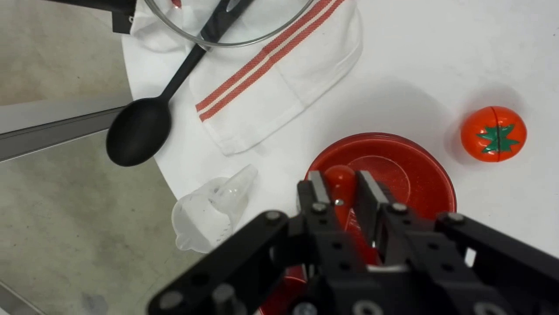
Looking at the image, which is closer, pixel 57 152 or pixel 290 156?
pixel 290 156

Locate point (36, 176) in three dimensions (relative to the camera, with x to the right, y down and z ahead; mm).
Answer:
(-1445, 111, 1913)

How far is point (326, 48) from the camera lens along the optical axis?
37.8 centimetres

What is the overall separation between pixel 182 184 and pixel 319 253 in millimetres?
453

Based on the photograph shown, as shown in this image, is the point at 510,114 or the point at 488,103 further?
the point at 488,103

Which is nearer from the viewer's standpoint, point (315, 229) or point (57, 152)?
point (315, 229)

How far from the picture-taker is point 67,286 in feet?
7.09

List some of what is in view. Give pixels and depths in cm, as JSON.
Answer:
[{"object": "striped towel", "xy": [262, 100], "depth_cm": 42.8}, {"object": "black ladle", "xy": [139, 131], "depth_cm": 45.6}, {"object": "orange-red toy tomato", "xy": [494, 135], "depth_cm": 33.0}, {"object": "red bowl", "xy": [430, 192], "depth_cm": 36.4}]

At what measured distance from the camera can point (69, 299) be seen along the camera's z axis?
2198mm

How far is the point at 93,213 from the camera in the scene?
6.180 ft

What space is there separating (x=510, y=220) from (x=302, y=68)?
31.8 centimetres

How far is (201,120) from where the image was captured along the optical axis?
1.519ft

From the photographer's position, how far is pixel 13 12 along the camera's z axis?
4.462ft

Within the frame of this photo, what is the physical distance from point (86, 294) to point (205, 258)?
255.1 centimetres

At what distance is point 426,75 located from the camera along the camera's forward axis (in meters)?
0.37

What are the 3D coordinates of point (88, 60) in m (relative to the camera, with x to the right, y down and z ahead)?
(-0.794, -0.407, 1.339)

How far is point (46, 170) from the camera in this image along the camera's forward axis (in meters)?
1.88

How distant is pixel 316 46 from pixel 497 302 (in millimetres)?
347
